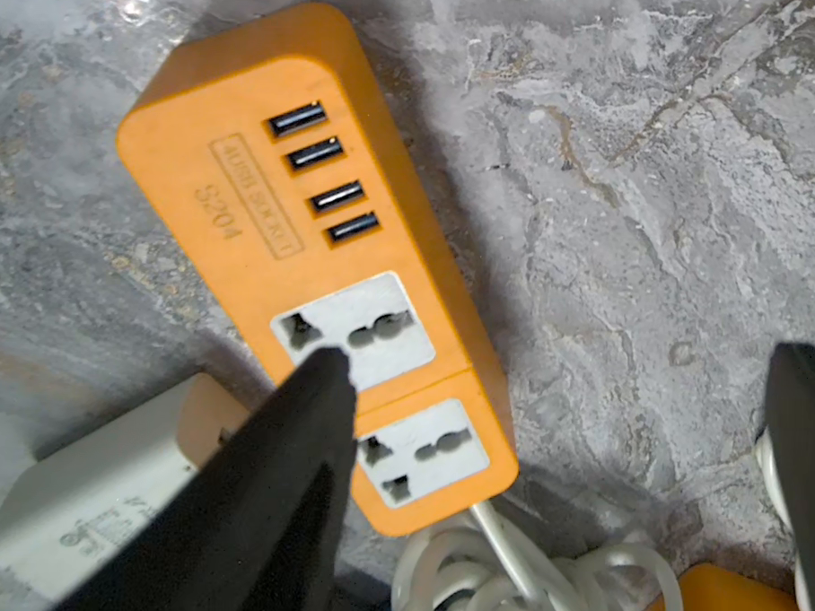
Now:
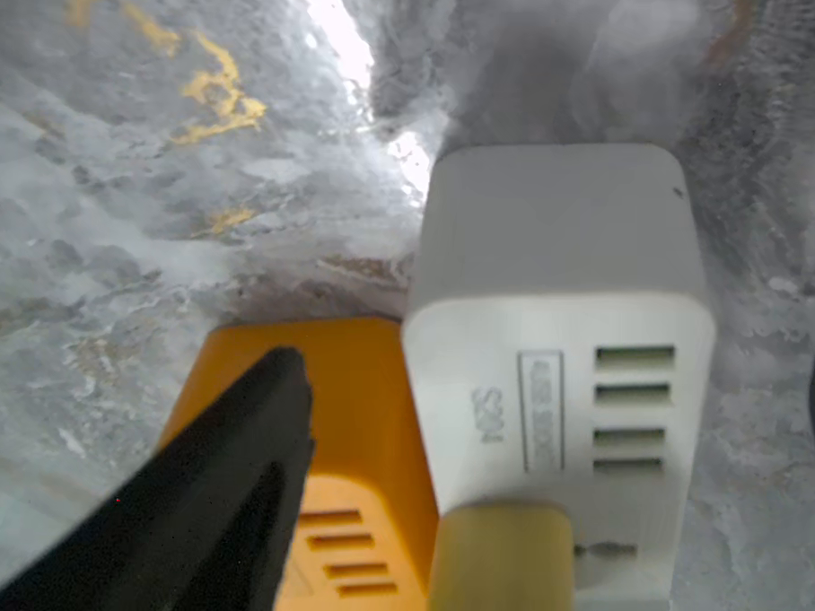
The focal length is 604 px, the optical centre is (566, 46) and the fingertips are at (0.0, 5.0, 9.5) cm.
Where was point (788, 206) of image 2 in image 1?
out of view
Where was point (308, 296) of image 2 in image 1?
[163, 22]
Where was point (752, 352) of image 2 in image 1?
out of view
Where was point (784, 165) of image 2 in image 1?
out of view
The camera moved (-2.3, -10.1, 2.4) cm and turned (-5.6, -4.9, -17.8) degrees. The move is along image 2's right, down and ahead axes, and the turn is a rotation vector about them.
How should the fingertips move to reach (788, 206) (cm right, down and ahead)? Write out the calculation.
Match in image 1: out of view, so can't triangulate
Estimated depth ≈ 12.3 cm
Right of the camera ≈ 4.5 cm
Down from the camera ≈ 3.1 cm
Offset = (right, down, depth) - fingertips = (4.5, 3.1, 12.3) - (0.0, 5.0, 9.5) = (4.5, -1.9, 2.8) cm
Would the fingertips close on that exact spot? no
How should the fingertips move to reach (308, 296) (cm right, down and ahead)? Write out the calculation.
Match in image 1: (163, 22)
Lens distortion: small
Without the rotation = (163, 22) rotated by (5.6, 4.9, 17.8) degrees = (261, -145)
Disparity in y = -145 - 296 = -441 px
Pixels from centre = -145 - 46 = -191 px
Depth = (focal length * move down - pixels from centre * move ahead) / disparity = (604 * (-10.1) - (-191) * 2.4) / (-441) = (-6100.4 - (-458.4)) / (-441) = -5642 / (-441) = 12.8 cm
Right of the camera ≈ -5.5 cm
Down from the camera ≈ 5.0 cm
Offset = (right, down, depth) - fingertips = (-5.5, 5.0, 12.8) - (0.0, 5.0, 9.5) = (-5.5, 0.0, 3.3) cm
Would the fingertips close on that exact spot? no
